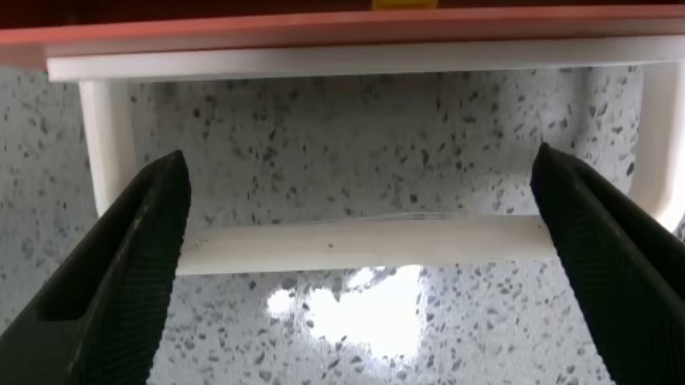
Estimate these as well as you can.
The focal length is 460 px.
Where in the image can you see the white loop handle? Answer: (x=363, y=242)
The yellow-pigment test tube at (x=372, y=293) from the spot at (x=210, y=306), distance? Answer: Not found.
